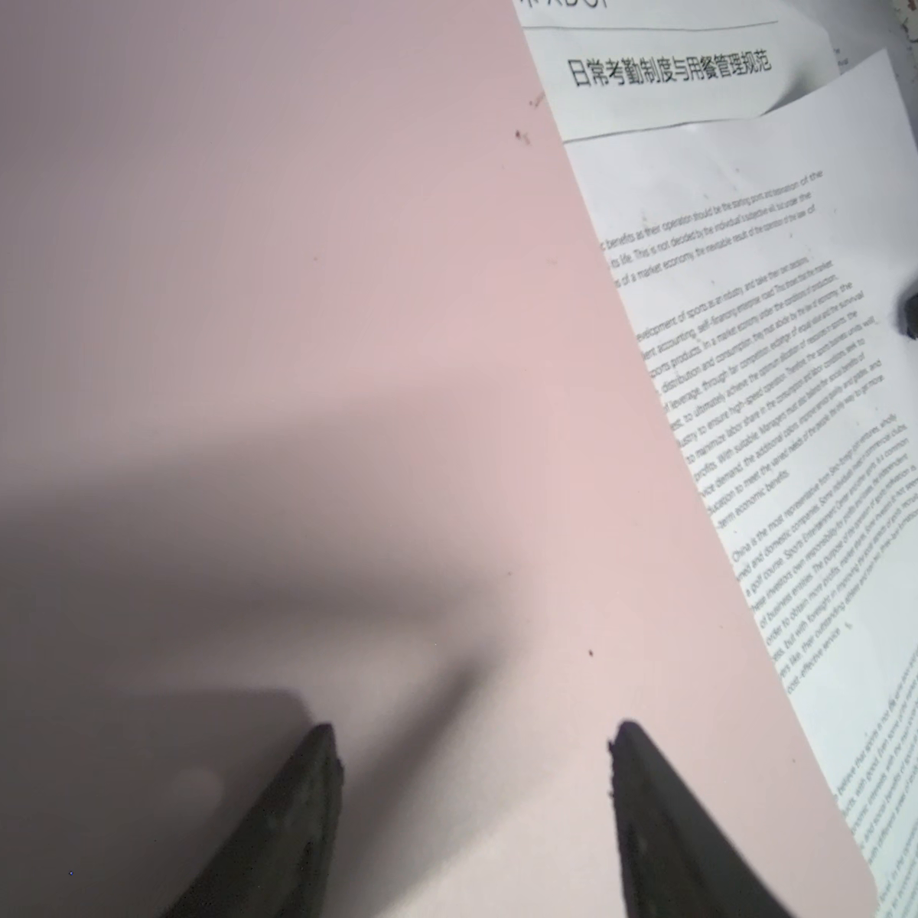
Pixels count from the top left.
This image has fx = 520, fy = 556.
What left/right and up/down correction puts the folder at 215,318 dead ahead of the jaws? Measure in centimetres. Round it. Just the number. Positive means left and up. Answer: [5, 7]
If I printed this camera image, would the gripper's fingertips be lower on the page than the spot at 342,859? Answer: no
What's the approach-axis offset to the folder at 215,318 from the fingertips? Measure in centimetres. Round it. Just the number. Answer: 3
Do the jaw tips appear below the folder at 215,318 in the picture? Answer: yes
